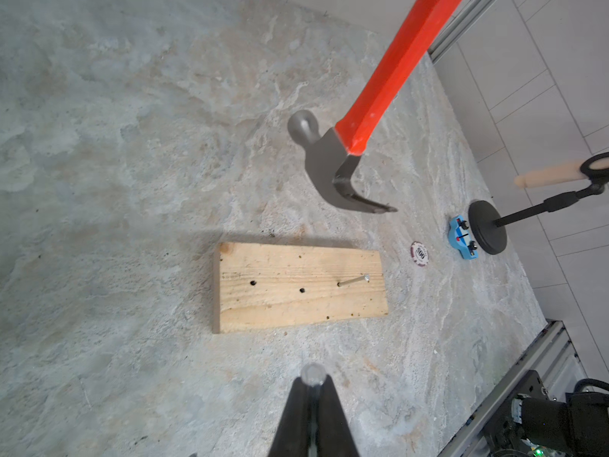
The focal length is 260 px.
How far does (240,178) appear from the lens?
312mm

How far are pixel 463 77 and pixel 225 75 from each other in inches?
24.78

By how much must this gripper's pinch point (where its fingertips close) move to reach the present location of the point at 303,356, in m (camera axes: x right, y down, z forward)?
(-0.004, 0.079, 0.184)

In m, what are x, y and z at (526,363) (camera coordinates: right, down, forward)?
(0.418, 0.238, 0.453)

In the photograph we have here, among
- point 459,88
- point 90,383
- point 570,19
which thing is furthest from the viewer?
point 459,88

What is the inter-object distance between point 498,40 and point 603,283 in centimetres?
55.0

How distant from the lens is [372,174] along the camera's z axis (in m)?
0.423

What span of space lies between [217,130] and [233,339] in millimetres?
226

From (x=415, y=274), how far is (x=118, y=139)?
16.30 inches

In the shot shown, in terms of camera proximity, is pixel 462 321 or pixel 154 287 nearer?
pixel 154 287

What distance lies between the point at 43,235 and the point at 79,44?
193 millimetres

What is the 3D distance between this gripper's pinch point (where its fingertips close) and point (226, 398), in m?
0.184

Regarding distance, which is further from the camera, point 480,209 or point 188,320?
point 480,209

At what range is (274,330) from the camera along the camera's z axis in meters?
0.272

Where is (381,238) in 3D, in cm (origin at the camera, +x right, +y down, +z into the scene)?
(11.9, 1.6, 38.8)

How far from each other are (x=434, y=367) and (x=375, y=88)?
0.371 m

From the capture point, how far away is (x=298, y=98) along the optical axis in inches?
15.76

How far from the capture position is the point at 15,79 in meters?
0.243

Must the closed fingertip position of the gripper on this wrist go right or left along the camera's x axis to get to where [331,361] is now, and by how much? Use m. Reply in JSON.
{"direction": "right", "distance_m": 0.028}

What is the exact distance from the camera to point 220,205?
11.42 inches

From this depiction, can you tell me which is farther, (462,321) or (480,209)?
(480,209)

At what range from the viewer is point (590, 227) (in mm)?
510

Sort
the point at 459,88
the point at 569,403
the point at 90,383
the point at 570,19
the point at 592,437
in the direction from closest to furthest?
the point at 90,383
the point at 592,437
the point at 569,403
the point at 570,19
the point at 459,88

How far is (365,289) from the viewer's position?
0.970 feet

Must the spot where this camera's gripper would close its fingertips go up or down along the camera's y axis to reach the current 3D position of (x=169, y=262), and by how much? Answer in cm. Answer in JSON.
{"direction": "up", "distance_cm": 2.3}

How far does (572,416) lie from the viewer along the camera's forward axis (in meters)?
0.322

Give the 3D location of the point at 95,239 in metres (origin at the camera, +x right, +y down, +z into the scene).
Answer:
(-0.182, 0.009, 0.230)
